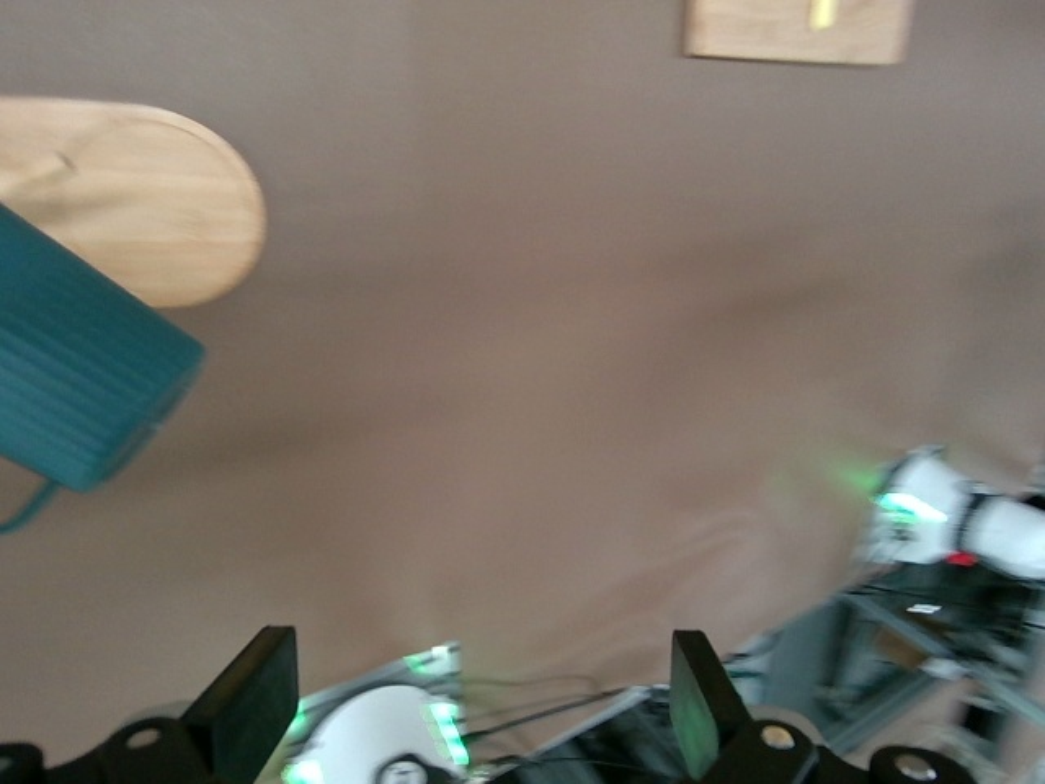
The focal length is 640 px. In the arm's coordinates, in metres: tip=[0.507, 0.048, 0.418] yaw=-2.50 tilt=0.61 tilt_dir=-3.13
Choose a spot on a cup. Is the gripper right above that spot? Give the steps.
Cup: pixel (82, 386)
Going straight down, the gripper lands at: (251, 288)
Error right in the image: about -0.090 m
Error up in the image: about 0.035 m (measured parallel to the ground, though from here the point appears below the landing spot)
Image right, in the arm's axes = (cos(yaw), sin(yaw)) = (cos(-2.50), sin(-2.50)) = (-0.801, -0.598)
Image up, in the arm's axes = (-sin(yaw), cos(yaw)) = (0.598, -0.801)
Move = error right * image right + error up * image up = -0.090 * (-0.801, -0.598) + 0.035 * (0.598, -0.801) = (0.093, 0.026) m
New position = tip + move = (0.507, 0.048) + (0.093, 0.026) = (0.600, 0.074) m
Distance to move = sqrt(0.093^2 + 0.026^2) = 0.097 m
Lined up (within 0.02 m)? 0.097 >= 0.02, so no
